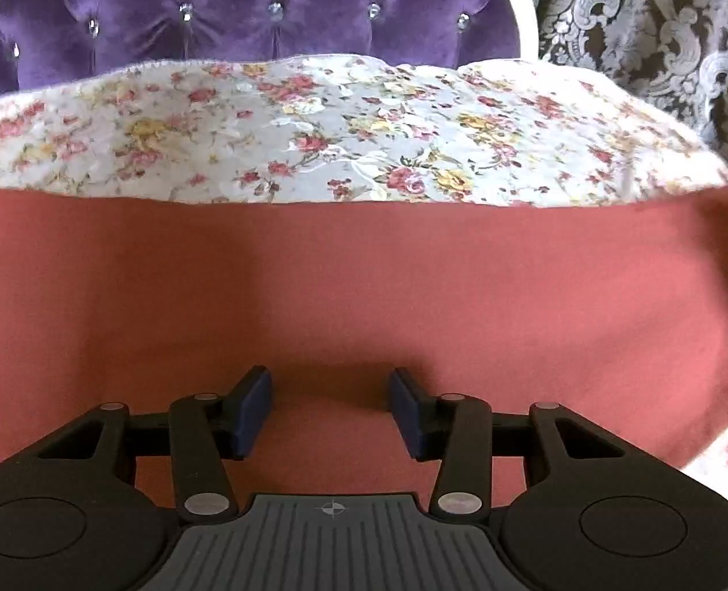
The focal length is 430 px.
Query: Which is nearer to the camera, would you say: the spot at 331,53 or the spot at 15,248?
Result: The spot at 15,248.
Query: how far between the spot at 537,321 and the spot at 538,158
Result: Approx. 17.5 centimetres.
Query: Let me check the distance from the spot at 578,143 to the spot at 15,248.
Result: Approx. 41.6 centimetres.
Query: Assess if the spot at 364,66 is at a larger distance from the camera than the spot at 537,321.
Result: Yes.
Query: Report the point-to-point distance between the spot at 331,53 and the spot at 380,349.
Result: Approx. 33.9 centimetres.
Query: What depth does the camera see the spot at 538,158 at?
Result: Approx. 29.5 centimetres.
